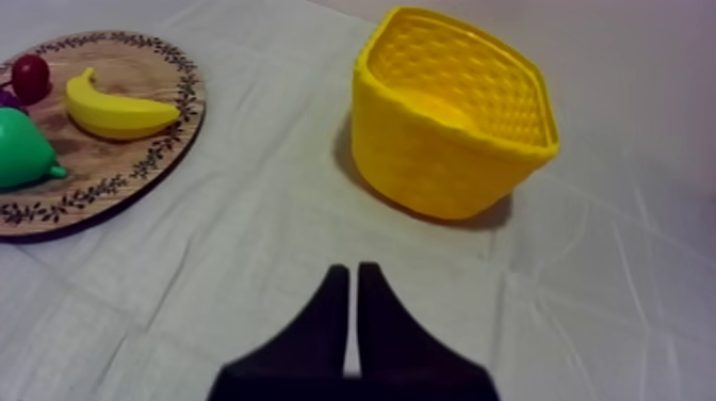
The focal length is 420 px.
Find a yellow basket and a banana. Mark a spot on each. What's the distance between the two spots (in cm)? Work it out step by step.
Yellow basket: pixel (453, 135), depth ≈ 28.4 cm
Banana: pixel (120, 117), depth ≈ 29.7 cm
Offset across the image ≈ 26.8 cm
Depth offset = 29.7 − 28.4 = 1.3 cm
Total distance = √(offset across the image² + depth offset²) = √(26.8² + 1.3²) = 26.8 cm
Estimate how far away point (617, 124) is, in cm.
60.6
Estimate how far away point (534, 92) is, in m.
0.401
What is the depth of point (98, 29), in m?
0.416
